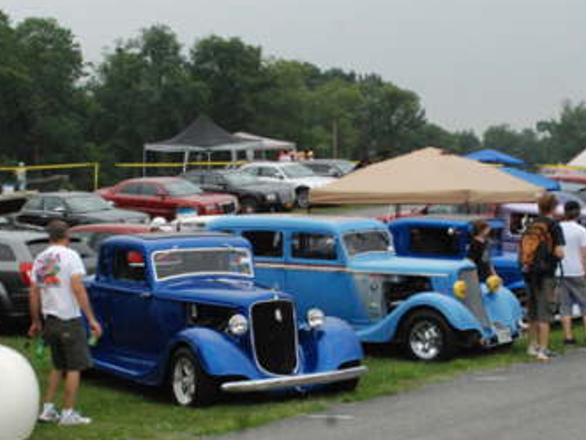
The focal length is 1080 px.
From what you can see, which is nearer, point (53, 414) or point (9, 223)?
point (53, 414)

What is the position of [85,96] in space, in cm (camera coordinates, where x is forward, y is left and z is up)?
(7794, 1483, 883)

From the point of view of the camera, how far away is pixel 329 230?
14.1 meters

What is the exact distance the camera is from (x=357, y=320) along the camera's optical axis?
13873mm

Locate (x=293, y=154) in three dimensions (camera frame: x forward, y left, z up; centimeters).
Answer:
(5719, -5, 344)

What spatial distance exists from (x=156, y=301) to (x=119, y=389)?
3.90ft

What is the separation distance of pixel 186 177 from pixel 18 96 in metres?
30.5

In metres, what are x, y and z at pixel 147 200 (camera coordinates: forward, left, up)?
(32.50, 4.36, 0.58)

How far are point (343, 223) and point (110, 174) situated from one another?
145 ft

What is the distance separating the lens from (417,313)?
13.5 metres

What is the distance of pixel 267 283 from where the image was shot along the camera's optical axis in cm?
1417

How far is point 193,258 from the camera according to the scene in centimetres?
1185

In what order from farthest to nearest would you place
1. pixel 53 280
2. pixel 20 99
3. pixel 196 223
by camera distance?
1. pixel 20 99
2. pixel 196 223
3. pixel 53 280

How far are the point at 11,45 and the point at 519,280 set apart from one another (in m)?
59.4

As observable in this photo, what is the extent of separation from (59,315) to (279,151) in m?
57.6

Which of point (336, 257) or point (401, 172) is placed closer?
point (336, 257)

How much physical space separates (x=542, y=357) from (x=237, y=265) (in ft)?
13.6

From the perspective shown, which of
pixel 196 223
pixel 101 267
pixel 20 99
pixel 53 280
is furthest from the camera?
pixel 20 99

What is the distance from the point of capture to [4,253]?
52.8ft

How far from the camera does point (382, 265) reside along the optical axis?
45.8 ft

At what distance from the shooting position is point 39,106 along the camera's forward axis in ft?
231

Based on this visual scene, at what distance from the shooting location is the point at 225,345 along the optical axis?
1061 centimetres

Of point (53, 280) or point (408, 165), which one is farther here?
point (408, 165)
